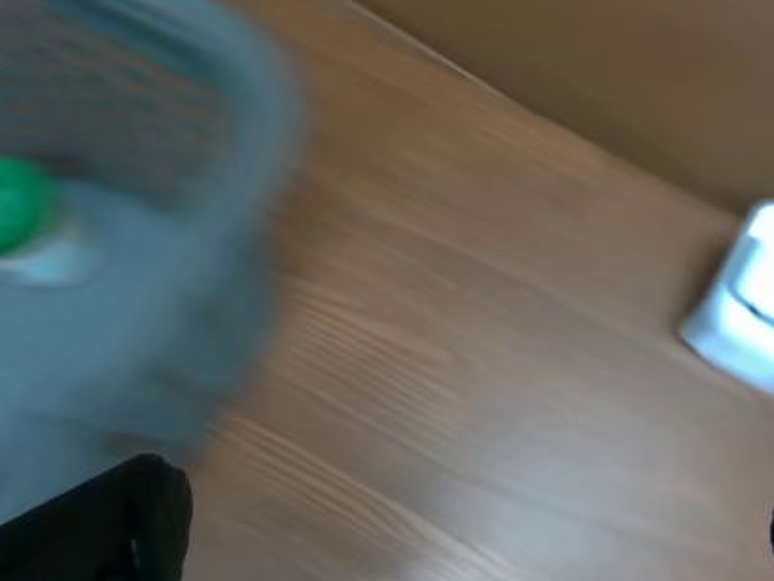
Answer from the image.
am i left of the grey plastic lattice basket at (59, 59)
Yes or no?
no
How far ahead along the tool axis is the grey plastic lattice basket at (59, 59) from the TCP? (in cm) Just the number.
28.7
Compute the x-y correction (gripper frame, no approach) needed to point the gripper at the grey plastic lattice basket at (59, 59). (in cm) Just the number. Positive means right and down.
(-23.2, -3.1)
